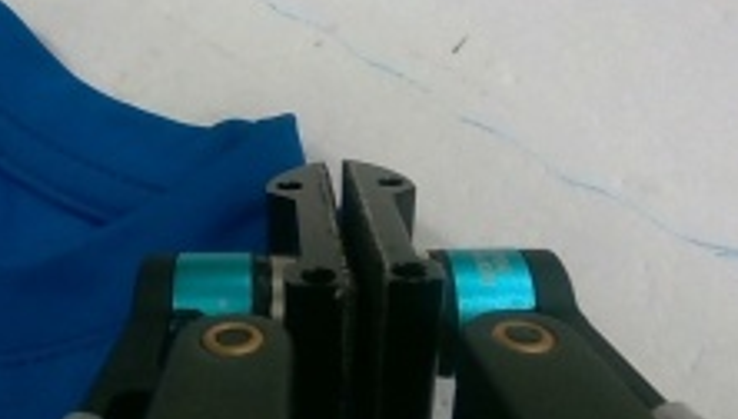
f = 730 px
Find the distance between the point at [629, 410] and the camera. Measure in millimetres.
The depth is 64 mm.
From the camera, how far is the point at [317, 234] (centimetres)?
8.6 cm.
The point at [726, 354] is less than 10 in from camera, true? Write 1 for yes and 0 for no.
1
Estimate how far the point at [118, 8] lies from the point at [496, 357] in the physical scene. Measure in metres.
Approximately 0.106 m.
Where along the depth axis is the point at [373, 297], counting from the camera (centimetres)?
The depth is 8.3 cm.
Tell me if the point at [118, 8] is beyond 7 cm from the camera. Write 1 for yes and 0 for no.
1
